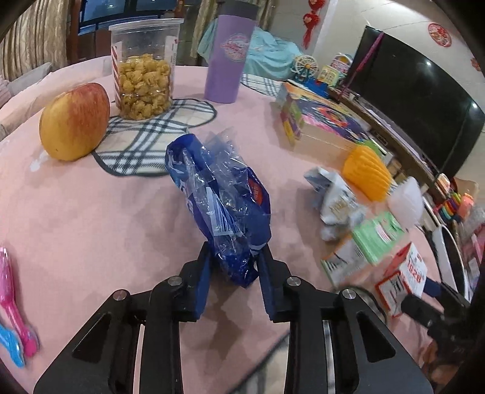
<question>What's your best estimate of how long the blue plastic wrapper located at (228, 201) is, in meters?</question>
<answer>Probably 0.078 meters.</answer>
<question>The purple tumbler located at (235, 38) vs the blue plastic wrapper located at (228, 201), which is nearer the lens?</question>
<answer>the blue plastic wrapper</answer>
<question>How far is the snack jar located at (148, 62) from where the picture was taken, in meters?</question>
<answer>Estimated at 0.179 meters.</answer>
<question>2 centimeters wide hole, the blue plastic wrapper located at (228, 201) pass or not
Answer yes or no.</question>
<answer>No.</answer>
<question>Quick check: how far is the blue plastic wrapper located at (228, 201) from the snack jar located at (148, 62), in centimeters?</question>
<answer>I'd say 22.8 centimeters.</answer>
